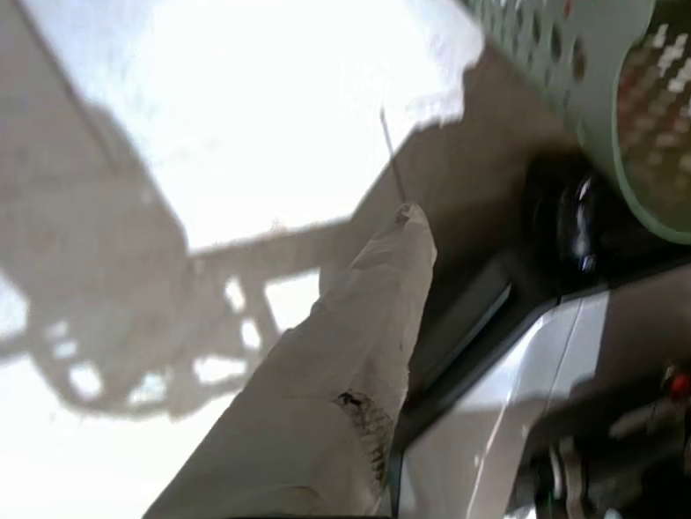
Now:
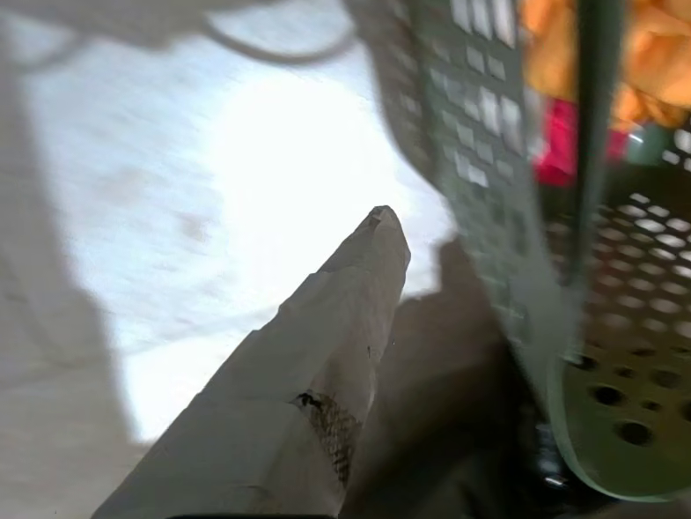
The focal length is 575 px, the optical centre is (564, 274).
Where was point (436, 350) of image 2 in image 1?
[461, 180]
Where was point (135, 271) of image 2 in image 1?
[178, 72]
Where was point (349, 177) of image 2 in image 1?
out of view
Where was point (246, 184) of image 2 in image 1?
out of view
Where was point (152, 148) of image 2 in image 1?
out of view
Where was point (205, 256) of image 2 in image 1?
[243, 62]
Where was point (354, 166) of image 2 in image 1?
out of view
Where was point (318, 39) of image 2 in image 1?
out of view
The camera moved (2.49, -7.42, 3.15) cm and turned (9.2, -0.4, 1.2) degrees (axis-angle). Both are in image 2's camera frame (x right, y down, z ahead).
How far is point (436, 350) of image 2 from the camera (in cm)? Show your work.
In image 1: (461, 180)
Lens distortion: small
Corrected for the turn = (461, 180) rotated by (-9.2, 0.4, -1.2) degrees = (465, 275)
Shift in y = 275 − 350 = -75 px
Pixels from centre = 275 − 274 = 1 px
Depth = (focal length × move down − pixels from centre × move ahead) ÷ shift = (575 × (-7.42) − 1 × 3.15) ÷ (-75) = (-4266.5 − 3.15) ÷ (-75) = -4269.65 ÷ (-75) = 56.9 cm
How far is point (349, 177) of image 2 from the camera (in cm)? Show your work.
In image 1: out of view, so can't triangulate
Depth by eye ≈ 47.1 cm
